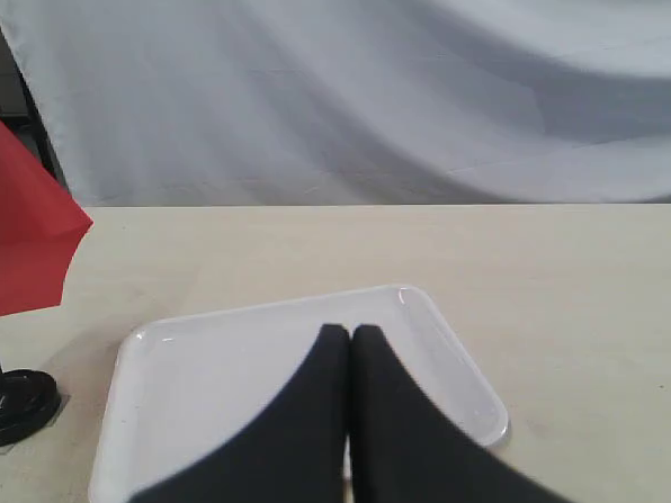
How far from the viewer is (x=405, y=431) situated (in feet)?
0.252

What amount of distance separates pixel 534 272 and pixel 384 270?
0.147m

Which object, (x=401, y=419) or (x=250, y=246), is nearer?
(x=401, y=419)

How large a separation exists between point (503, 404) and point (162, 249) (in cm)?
40.6

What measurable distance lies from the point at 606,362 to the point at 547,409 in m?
0.075

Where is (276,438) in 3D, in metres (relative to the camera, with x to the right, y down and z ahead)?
(-0.008, 0.024, 0.073)

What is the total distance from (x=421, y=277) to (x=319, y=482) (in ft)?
1.644

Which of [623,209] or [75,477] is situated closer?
[75,477]

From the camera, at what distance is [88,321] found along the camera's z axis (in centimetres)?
51.7

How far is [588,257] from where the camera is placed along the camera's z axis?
575 mm

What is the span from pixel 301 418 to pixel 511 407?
0.357m

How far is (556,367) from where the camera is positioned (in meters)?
0.435

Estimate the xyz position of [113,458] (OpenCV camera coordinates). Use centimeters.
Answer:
(-14.3, 13.3, 36.6)

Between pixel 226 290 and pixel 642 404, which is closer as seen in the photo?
pixel 642 404

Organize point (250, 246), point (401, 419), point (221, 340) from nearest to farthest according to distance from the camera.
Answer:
point (401, 419) → point (221, 340) → point (250, 246)

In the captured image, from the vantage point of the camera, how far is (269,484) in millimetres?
61

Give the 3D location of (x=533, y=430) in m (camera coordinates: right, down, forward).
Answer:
(0.133, 0.120, 0.383)

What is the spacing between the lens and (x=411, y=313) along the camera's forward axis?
49.7 centimetres

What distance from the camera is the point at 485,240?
2.019ft

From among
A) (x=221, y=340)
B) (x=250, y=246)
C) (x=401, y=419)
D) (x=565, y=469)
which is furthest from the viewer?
(x=250, y=246)

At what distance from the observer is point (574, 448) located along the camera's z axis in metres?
0.369

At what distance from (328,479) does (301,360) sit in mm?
388

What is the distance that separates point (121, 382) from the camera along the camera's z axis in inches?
16.89
